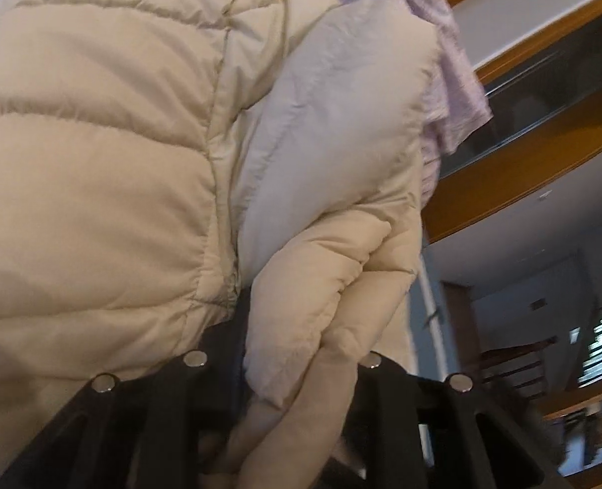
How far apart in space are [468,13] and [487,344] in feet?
14.604

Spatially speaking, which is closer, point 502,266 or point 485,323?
point 502,266

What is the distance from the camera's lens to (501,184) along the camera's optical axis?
4.367 feet

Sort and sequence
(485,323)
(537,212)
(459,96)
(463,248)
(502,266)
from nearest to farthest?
(459,96), (537,212), (463,248), (502,266), (485,323)

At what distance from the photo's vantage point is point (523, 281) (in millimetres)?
3625

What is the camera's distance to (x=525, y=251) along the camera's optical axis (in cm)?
222.1

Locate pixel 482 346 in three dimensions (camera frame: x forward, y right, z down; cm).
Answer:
(367.3, 262.5, 148.0)

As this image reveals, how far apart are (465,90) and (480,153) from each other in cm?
122.2

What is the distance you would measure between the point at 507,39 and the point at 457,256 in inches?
68.45

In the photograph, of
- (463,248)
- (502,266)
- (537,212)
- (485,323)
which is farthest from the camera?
(485,323)

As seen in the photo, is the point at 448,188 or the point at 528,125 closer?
the point at 528,125

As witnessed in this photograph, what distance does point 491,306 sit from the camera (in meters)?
3.845

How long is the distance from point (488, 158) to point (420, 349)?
1.435 m

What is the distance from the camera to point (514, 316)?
3588 millimetres

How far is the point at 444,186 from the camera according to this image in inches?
63.18

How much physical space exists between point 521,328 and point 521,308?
0.963 feet

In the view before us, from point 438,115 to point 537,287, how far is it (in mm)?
4498

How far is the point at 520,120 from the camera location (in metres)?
1.160

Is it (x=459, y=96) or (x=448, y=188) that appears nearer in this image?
(x=459, y=96)

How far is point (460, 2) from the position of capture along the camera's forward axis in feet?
1.265

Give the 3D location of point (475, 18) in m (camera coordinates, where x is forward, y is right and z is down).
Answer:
(0.418, 0.369, -0.450)

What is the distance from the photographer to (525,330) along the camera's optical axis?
340.0 centimetres

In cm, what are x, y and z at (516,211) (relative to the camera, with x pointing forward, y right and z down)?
(140.0, 121.4, -16.5)
